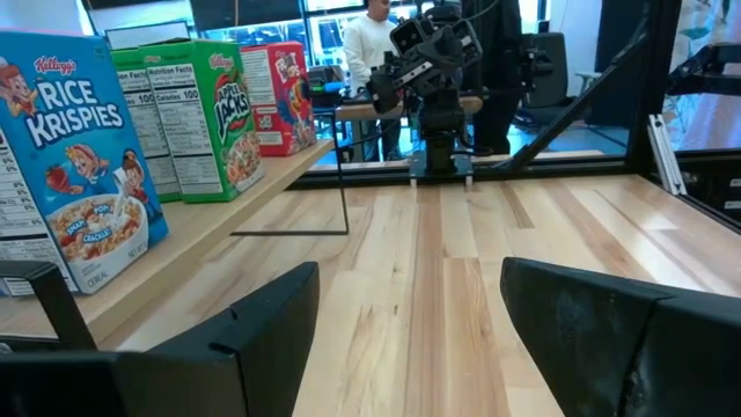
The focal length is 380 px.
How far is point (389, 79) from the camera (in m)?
0.568
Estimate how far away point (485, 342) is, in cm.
33.8
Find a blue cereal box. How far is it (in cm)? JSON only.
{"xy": [81, 212], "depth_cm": 18.5}
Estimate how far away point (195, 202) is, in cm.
30.8
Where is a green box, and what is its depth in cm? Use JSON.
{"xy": [127, 57], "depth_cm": 27.2}
